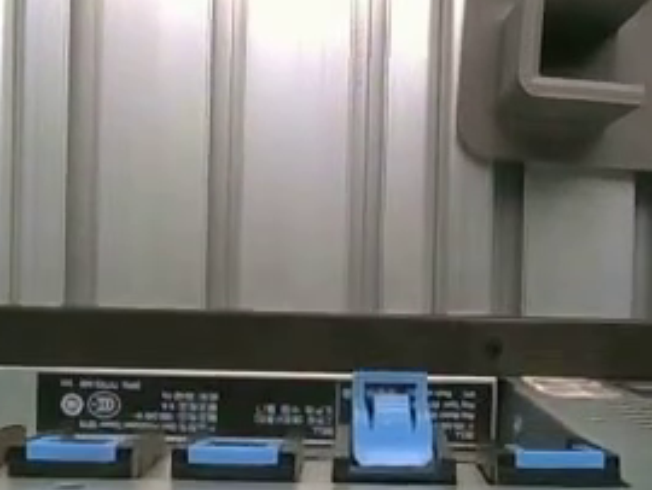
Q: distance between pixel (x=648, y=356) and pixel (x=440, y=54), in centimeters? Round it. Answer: Straight line: 10 cm.
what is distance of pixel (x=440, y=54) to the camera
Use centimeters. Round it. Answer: Maybe 27 cm.
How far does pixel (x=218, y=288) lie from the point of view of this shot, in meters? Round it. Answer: Depth: 0.26 m.
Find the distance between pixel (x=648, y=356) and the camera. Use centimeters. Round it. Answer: It's roughly 24 cm from the lens.
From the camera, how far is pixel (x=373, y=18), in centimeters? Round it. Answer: 27 cm or so.
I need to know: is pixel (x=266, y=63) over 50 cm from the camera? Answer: Nope
